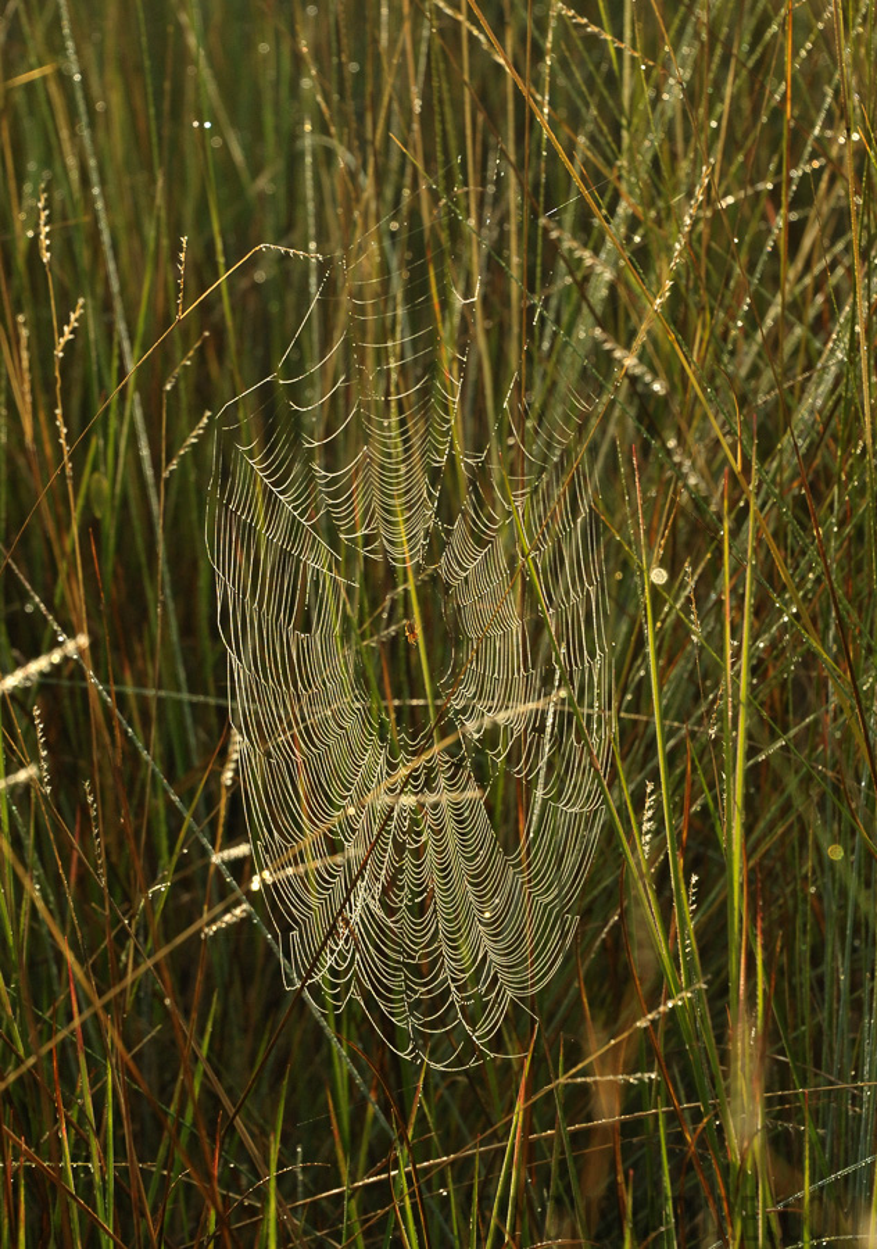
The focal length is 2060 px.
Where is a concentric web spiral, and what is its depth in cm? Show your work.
Pixel: (410, 651)
Edge pixels: (382, 228), (444, 1060)
Size in pixels = √((444 − 382)² + (1060 − 228)²) = 834 px
Physical size ≈ 31.0 cm
Depth = focal length × physical size ÷ size in pixels = 2060 × 31.0 ÷ 834 = 76.6 cm
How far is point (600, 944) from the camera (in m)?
0.751
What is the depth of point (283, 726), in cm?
70.9
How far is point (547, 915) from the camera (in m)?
0.728
